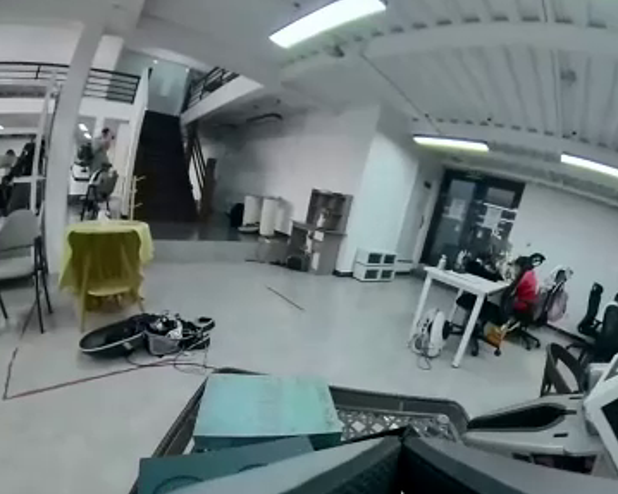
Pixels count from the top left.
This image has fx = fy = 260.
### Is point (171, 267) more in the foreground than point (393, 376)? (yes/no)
No.

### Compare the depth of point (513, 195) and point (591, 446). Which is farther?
Point (513, 195).

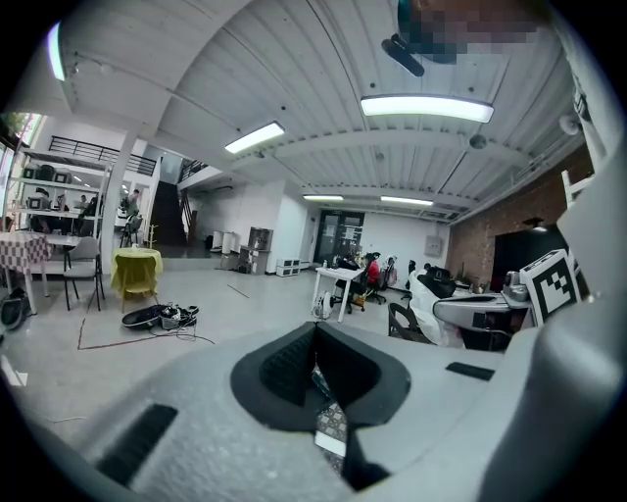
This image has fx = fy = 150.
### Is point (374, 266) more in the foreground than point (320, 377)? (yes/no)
No.

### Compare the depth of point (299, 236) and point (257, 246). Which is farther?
Point (299, 236).

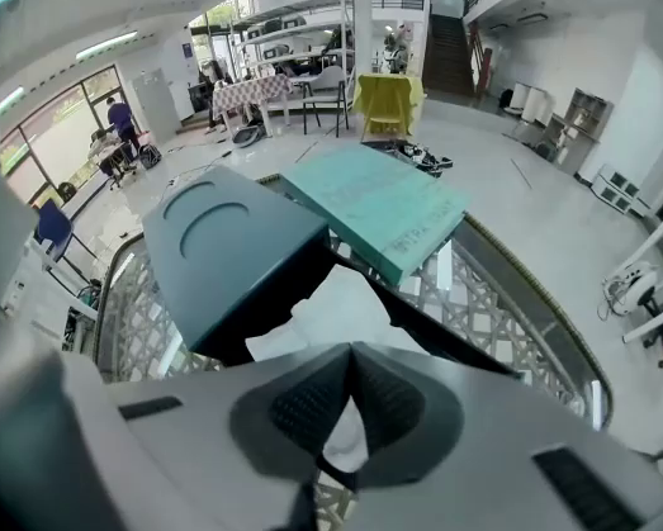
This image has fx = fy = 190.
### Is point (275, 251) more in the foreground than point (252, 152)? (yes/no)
Yes.

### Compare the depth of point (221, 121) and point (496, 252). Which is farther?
Point (221, 121).

